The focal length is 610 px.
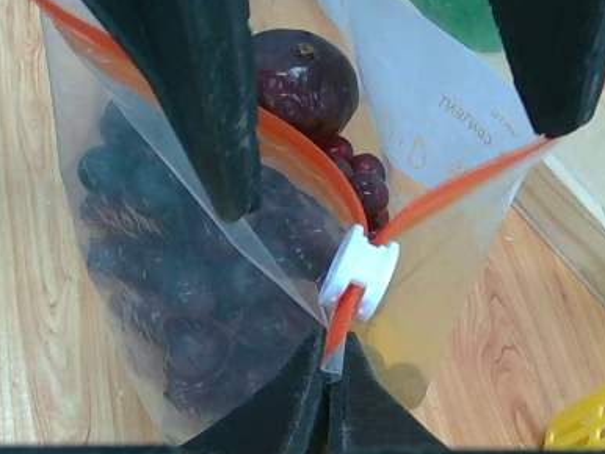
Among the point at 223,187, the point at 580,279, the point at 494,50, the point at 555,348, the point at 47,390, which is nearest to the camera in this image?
the point at 223,187

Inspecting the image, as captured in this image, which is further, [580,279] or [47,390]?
[580,279]

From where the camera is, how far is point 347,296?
0.381ft

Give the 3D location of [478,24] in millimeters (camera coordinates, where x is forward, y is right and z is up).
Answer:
(555, 162, 185)

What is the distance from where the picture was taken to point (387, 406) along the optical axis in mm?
93

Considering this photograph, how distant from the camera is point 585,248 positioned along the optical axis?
45.6 cm

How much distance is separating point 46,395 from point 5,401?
18 millimetres

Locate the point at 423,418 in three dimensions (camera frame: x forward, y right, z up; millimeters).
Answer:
(371, 76, -121)

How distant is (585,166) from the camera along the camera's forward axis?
539mm

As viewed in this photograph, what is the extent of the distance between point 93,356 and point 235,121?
270 mm

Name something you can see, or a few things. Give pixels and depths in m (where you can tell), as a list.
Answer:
- zipper (298, 157)
- zip-top bag (403, 82)
- white slider (361, 270): 0.117 m

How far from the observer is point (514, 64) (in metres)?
0.135

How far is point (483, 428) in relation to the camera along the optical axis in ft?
1.252

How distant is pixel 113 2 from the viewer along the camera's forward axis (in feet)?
0.316

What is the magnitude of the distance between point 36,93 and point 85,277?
0.129m

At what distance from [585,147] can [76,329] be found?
0.460 m

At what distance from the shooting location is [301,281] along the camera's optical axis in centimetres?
13.7

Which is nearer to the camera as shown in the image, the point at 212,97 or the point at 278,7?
the point at 212,97
